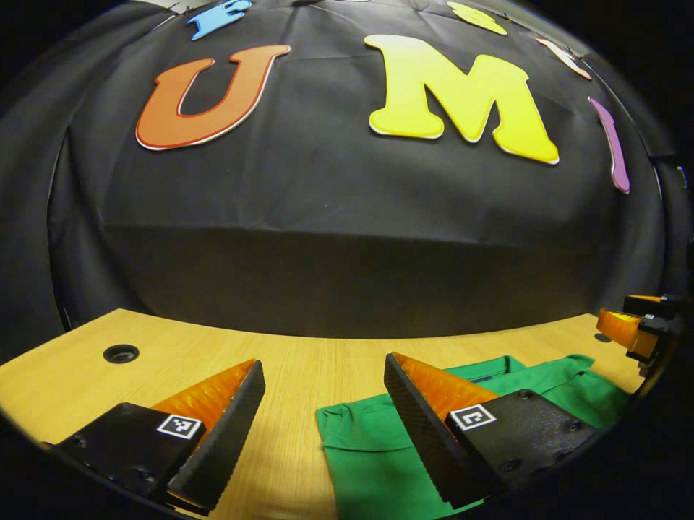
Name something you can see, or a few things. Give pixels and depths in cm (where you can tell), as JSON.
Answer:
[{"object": "wooden table", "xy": [81, 379]}, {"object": "green shirt", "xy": [370, 463]}, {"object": "black cloth wall", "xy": [334, 239], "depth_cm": 26.4}]

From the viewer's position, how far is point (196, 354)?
0.739 feet

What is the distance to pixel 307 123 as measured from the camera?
9.77 inches

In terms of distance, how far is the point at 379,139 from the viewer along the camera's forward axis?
0.261m

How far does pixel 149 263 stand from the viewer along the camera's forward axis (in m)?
0.244

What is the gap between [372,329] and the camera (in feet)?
0.974

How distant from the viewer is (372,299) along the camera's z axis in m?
0.285

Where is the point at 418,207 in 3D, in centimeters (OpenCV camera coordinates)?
(9.0, -7.3, 27.1)

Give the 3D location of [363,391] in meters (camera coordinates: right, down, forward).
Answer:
(0.022, 0.165, 0.218)

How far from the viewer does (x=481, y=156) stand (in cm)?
27.9

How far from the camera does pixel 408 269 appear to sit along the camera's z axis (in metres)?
0.279

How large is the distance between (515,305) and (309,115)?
0.461 meters

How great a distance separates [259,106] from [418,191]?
255 millimetres

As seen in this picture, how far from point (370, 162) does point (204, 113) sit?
10.30 inches

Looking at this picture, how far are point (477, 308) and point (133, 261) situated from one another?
1.728 feet
